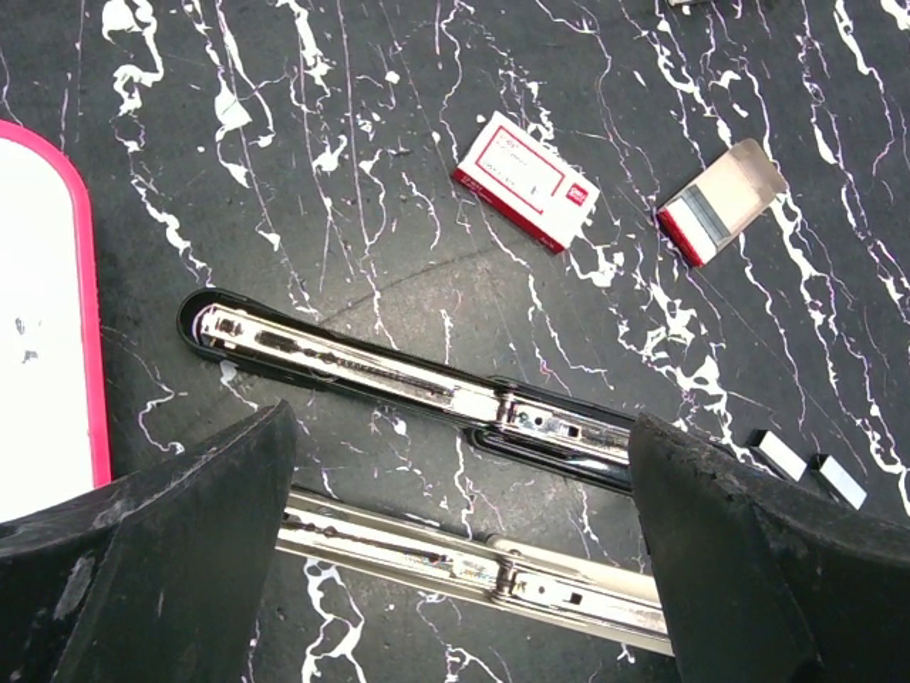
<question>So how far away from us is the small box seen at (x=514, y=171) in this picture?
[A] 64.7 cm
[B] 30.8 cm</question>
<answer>[B] 30.8 cm</answer>
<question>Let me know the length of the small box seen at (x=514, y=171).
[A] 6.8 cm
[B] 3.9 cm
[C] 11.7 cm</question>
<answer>[A] 6.8 cm</answer>
